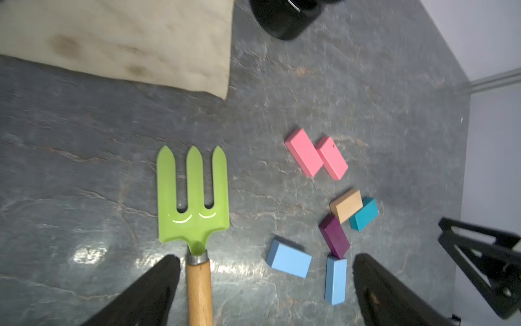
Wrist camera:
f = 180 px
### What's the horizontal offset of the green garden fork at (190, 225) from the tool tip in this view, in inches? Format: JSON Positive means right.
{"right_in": -2.9}

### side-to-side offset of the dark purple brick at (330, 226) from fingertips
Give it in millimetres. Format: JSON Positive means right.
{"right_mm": 102}

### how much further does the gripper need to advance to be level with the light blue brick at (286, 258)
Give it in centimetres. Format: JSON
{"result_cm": 9.4}

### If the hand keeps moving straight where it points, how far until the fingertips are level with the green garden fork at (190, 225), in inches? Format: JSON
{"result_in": 3.1}

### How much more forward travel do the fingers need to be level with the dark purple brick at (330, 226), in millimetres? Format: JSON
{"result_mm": 141}

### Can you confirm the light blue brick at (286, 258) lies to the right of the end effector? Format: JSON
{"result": true}

